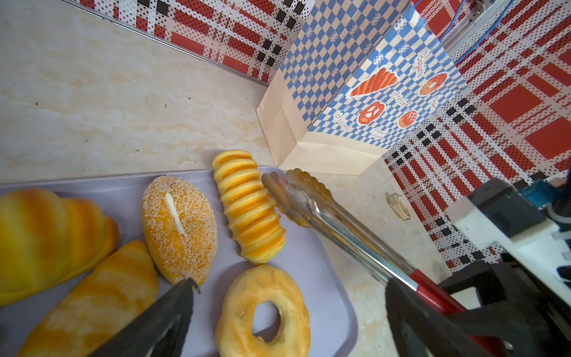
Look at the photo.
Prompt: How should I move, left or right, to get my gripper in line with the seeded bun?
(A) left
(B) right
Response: (A)

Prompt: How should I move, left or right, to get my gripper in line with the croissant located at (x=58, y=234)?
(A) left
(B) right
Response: (A)

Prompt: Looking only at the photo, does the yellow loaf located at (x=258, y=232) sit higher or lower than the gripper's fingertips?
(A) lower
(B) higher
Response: (B)

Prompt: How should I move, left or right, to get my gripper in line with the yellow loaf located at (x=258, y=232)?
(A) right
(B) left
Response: (B)

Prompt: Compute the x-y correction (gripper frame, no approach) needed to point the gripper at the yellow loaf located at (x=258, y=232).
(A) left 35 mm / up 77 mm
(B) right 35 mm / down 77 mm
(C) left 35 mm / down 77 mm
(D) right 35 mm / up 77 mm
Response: (C)

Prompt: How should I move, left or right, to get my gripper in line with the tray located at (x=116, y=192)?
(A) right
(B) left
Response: (B)

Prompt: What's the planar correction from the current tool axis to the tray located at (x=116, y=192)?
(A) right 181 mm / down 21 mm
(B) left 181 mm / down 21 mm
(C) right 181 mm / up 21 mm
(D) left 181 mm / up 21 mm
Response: (B)

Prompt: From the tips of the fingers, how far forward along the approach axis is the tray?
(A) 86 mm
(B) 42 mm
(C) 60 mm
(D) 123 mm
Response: (D)

